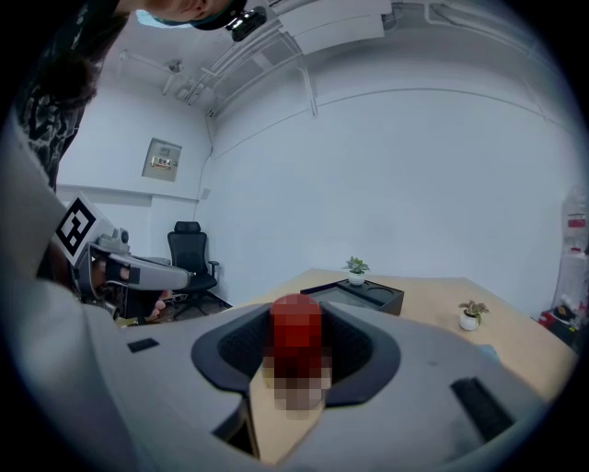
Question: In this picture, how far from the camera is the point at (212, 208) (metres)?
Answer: 1.8 m

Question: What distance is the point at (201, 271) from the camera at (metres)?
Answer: 1.6 m

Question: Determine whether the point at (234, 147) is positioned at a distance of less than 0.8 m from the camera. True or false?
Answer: false

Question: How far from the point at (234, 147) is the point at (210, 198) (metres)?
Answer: 0.8 m

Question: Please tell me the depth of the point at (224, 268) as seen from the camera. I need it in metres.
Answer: 1.6 m

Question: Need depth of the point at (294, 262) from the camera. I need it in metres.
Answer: 1.1 m

